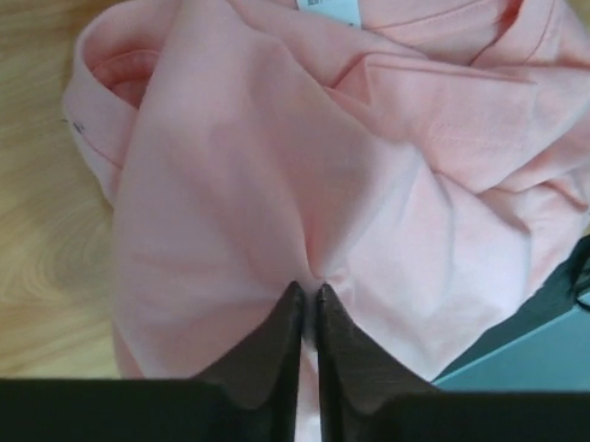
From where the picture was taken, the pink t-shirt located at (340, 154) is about 14.8 centimeters away.
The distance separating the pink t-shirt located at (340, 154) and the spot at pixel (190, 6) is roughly 6.4 centimeters.
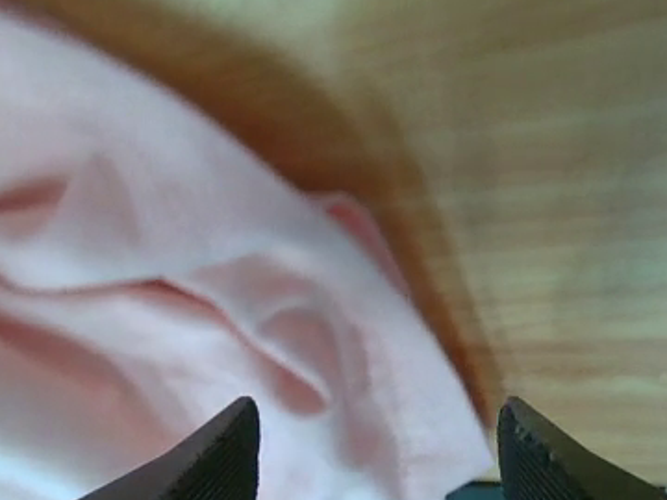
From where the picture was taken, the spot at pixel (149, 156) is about 13.9 centimeters away.
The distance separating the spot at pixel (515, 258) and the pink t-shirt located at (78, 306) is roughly 9.8 centimeters.
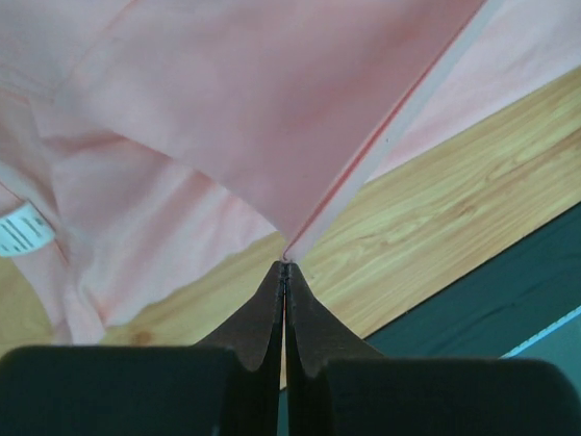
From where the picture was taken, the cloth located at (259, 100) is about 22.2 centimeters away.
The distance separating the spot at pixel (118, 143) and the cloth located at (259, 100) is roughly 8.0 centimeters.
